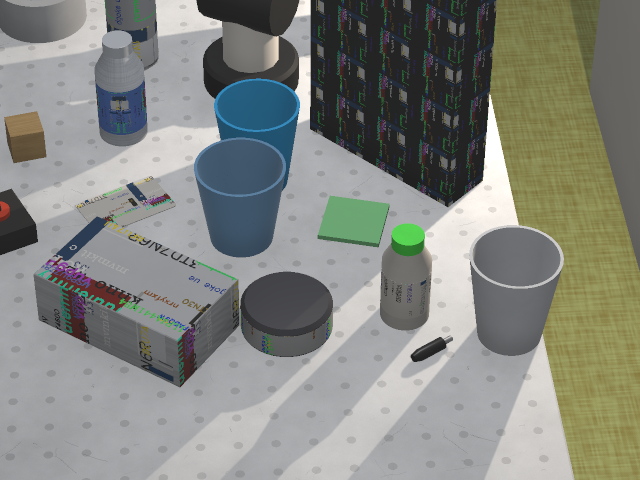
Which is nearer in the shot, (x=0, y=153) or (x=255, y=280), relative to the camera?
(x=255, y=280)

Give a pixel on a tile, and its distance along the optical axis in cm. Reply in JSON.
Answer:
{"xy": [353, 221], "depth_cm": 199.6}

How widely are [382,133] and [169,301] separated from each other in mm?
323

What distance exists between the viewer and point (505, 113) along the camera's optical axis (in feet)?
11.06

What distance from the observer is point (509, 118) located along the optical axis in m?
3.36

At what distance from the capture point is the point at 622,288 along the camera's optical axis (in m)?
3.06

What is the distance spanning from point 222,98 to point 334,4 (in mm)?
143

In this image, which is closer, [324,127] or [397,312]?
[397,312]

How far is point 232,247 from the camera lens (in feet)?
6.41

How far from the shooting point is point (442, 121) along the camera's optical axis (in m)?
1.96

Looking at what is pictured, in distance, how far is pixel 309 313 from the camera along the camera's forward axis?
1.86 metres

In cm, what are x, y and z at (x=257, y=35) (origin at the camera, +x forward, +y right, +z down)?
(209.3, -6.4, -20.9)

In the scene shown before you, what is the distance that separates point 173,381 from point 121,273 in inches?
4.37

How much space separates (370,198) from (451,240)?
9.9 centimetres

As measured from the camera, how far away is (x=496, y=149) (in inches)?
82.18

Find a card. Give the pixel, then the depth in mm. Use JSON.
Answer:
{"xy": [128, 203], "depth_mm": 2020}

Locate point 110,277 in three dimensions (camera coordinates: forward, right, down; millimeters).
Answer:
(1854, -190, 34)

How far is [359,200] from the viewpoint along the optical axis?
201.9 centimetres
